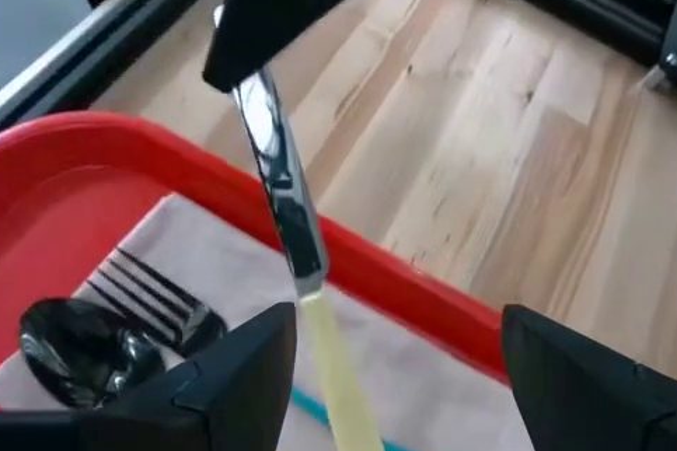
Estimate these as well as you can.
gripper line to the napkin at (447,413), vertical (wrist cam):
99 millimetres down
Gripper-view vertical move to the black spoon:
Down
the napkin left or right of hand:
Right
